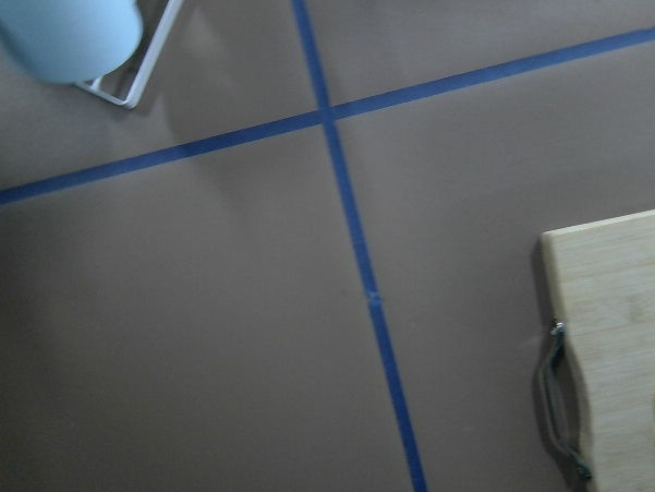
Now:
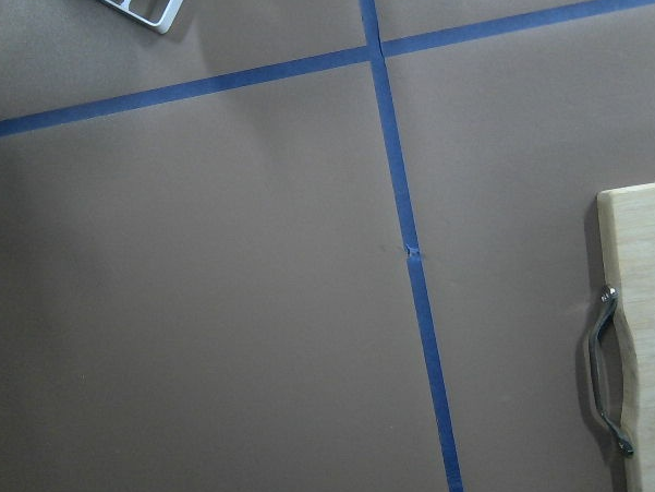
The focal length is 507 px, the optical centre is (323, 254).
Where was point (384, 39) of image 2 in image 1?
[333, 104]
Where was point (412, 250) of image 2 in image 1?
[372, 294]
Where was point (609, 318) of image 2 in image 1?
[560, 349]
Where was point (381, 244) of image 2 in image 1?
[342, 291]
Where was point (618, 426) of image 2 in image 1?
[576, 451]
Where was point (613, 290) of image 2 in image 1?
[560, 324]
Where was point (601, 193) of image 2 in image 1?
[542, 235]
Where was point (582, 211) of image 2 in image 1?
[527, 251]
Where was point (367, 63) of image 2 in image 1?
[320, 126]
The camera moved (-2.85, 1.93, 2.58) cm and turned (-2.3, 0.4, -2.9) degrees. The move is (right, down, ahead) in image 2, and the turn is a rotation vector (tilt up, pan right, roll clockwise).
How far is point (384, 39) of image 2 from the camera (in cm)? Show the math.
Match in image 1: (333, 104)
Lens distortion: small
With the camera's turn undone = (333, 104) rotated by (2.3, -0.4, 2.9) degrees = (338, 82)
Shift in x = 338 - 384 = -46 px
Pixels from centre = 338 - 323 = 15 px
Depth = (focal length * move right - pixels from centre * move ahead) / shift = (507 * (-2.85) - 15 * 2.58) / (-46) = (-1444.95 - 38.7) / (-46) = -1483.65 / (-46) = 32.3 cm
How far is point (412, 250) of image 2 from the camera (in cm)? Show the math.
Match in image 1: (372, 294)
Lens distortion: small
With the camera's turn undone = (372, 294) rotated by (2.3, -0.4, 2.9) degrees = (367, 276)
Shift in x = 367 - 412 = -45 px
Pixels from centre = 367 - 323 = 44 px
Depth = (focal length * move right - pixels from centre * move ahead) / shift = (507 * (-2.85) - 44 * 2.58) / (-45) = (-1444.95 - 113.52) / (-45) = -1558.47 / (-45) = 34.6 cm
